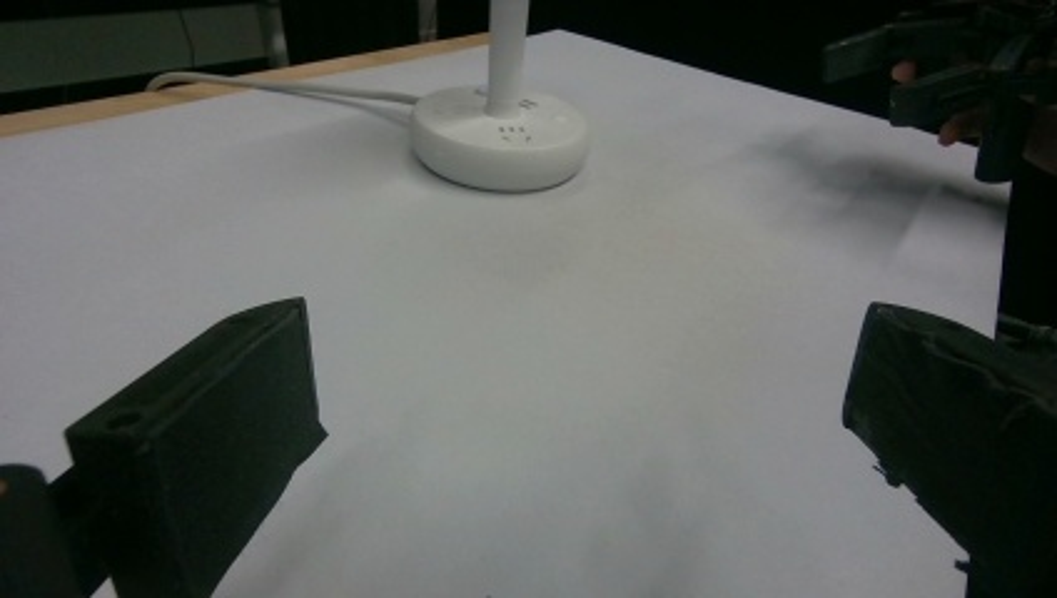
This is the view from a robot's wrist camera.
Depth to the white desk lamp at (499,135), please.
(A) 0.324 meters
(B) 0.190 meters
A
